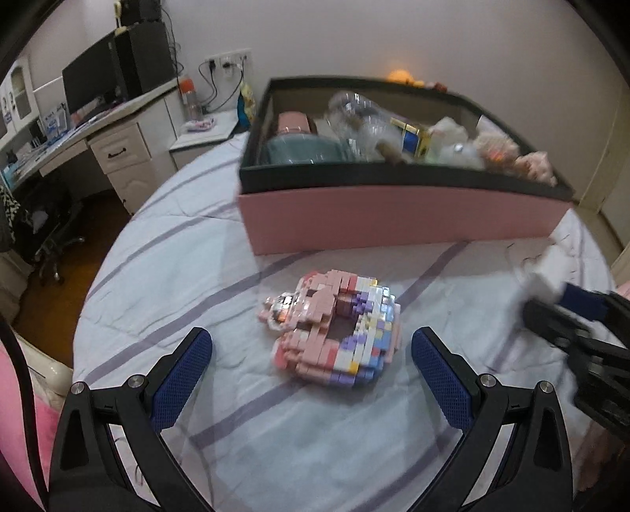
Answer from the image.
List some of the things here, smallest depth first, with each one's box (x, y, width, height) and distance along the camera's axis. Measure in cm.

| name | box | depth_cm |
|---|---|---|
| pink box | [238, 186, 333, 69] | 12.2 |
| white desk | [169, 109, 70, 61] | 87.3 |
| clear plastic bottle | [179, 76, 24, 45] | 96.1 |

